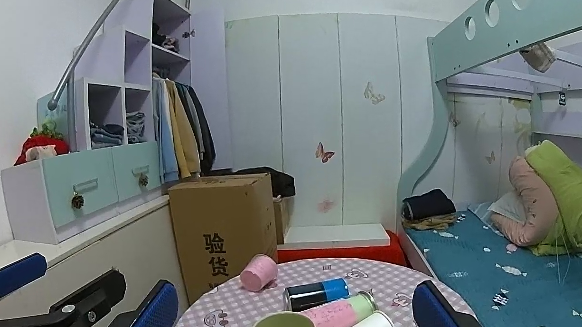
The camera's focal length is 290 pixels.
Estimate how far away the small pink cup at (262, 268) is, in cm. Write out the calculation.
Actual size ≈ 8.8 cm
Edge pixels: (244, 287), (272, 259)
Size in the image = √((272 - 244)² + (287 - 259)²) = 40 px
Distance = focal length × actual size / size in the image = 290 × 8.8 / 40 = 63.8 cm
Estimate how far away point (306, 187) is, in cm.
192.0
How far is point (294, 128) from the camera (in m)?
1.842
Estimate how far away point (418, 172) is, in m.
1.796
